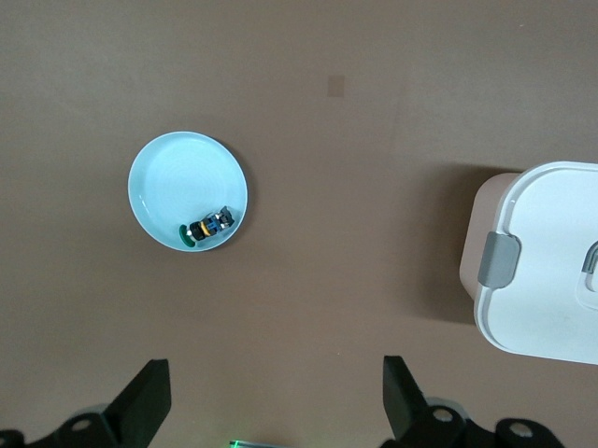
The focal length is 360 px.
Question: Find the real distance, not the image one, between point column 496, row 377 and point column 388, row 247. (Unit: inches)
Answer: about 12.0 inches

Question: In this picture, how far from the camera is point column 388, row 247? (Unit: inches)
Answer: about 22.5 inches

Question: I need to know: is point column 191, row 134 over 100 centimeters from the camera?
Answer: nope

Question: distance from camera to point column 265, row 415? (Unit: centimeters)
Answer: about 65.9 centimeters

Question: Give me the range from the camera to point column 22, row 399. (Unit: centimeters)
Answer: about 67.6 centimeters

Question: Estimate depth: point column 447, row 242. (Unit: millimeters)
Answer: about 565 millimeters

